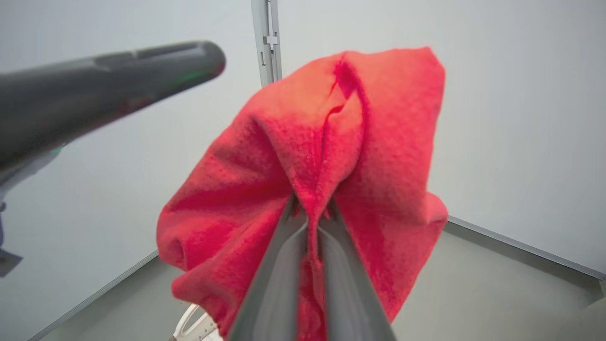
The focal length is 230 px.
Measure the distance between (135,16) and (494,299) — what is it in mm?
957

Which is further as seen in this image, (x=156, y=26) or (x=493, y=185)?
(x=493, y=185)

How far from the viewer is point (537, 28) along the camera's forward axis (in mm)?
376

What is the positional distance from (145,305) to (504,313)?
83.2 cm

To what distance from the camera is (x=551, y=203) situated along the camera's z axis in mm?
480

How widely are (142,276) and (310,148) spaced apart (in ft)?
2.390

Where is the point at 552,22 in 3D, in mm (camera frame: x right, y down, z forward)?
(420, -248, 360)

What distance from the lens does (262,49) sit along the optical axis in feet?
2.153

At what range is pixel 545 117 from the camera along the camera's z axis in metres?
0.426

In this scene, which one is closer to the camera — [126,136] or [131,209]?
[126,136]

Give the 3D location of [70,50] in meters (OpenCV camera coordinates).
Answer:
(-0.364, -0.186, 0.345)

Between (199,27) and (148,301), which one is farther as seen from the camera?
(148,301)

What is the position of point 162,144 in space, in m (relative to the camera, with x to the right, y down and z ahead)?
(-0.309, -0.056, 0.510)

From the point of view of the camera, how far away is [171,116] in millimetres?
508

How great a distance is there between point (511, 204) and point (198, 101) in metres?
0.773

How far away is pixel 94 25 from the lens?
0.359 meters

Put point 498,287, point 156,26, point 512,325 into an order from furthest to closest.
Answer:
point 498,287
point 512,325
point 156,26

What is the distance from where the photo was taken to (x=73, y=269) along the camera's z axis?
44.3 centimetres

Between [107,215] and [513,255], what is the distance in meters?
1.006

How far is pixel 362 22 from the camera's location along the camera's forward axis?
1.742ft

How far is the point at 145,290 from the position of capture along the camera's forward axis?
0.572 m

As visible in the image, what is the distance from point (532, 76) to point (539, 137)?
121mm

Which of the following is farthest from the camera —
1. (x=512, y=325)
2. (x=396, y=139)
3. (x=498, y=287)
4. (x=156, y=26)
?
(x=498, y=287)
